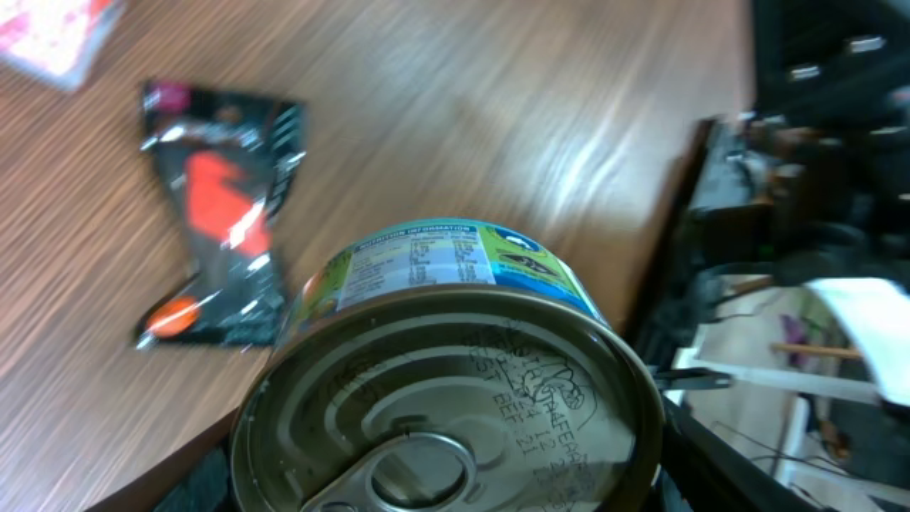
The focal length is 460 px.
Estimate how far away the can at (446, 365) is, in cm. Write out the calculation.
Physical size ≈ 5.8 cm
Endpoints: (270, 365), (641, 365)
Size in the image = 641 - 270 = 371 px
Distance from the camera = focal length × physical size / size in the image = 460 × 5.8 / 371 = 7.2 cm
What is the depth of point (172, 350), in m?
0.24
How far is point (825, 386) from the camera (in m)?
1.45
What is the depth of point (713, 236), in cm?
40.7
